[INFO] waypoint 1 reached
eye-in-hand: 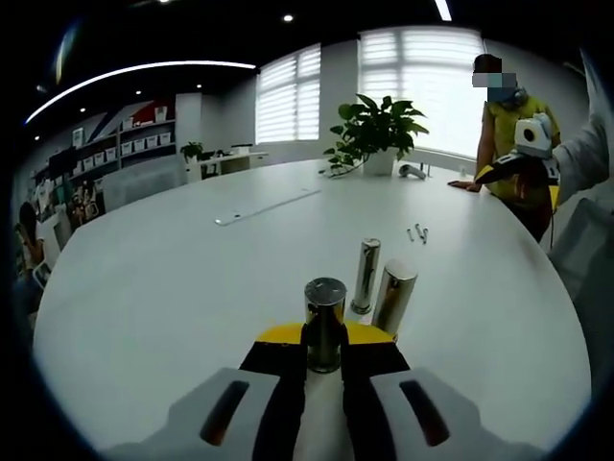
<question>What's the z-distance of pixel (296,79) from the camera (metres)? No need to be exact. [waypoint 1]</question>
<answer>approximately 2.7 metres</answer>
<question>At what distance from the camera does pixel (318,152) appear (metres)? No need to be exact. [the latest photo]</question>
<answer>approximately 2.9 metres</answer>
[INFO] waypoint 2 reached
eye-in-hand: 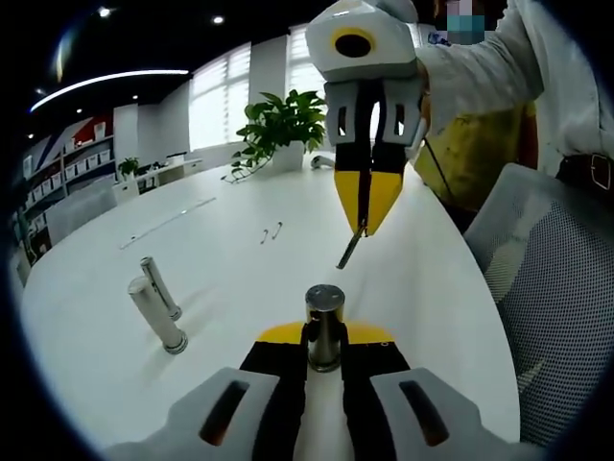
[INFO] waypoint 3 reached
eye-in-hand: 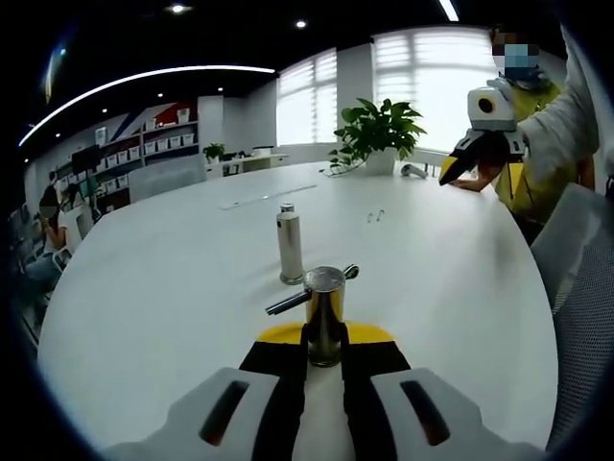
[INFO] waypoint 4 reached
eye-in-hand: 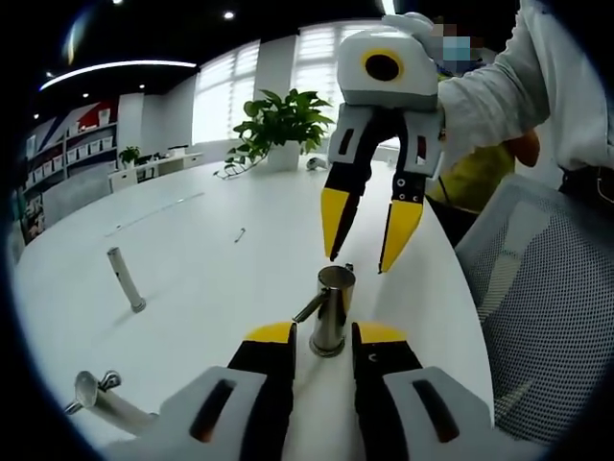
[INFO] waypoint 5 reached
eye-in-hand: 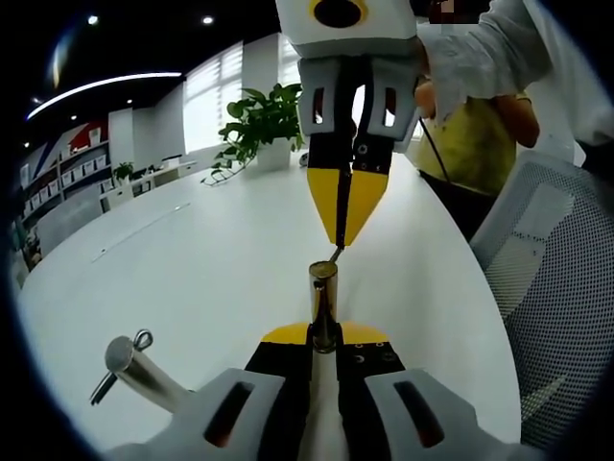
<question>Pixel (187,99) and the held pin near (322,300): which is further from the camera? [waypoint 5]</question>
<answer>pixel (187,99)</answer>
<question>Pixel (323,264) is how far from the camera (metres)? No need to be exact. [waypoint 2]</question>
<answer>approximately 0.2 metres</answer>
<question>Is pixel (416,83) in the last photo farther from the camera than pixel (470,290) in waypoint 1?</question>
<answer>no</answer>
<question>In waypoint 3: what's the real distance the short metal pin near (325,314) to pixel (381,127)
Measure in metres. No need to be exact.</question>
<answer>approximately 0.8 metres</answer>
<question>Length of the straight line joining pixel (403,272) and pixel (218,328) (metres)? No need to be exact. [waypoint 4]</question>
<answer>approximately 0.2 metres</answer>
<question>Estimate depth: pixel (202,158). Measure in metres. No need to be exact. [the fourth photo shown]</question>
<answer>approximately 2.7 metres</answer>
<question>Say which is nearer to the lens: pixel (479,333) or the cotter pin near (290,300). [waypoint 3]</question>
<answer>the cotter pin near (290,300)</answer>
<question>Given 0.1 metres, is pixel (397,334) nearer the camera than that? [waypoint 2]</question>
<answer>no</answer>
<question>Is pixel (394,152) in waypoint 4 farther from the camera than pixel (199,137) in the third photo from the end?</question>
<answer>no</answer>
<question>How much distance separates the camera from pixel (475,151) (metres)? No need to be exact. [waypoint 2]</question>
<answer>approximately 0.4 metres</answer>
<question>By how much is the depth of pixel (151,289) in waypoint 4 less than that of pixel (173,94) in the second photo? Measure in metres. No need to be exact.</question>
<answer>2.6 metres</answer>
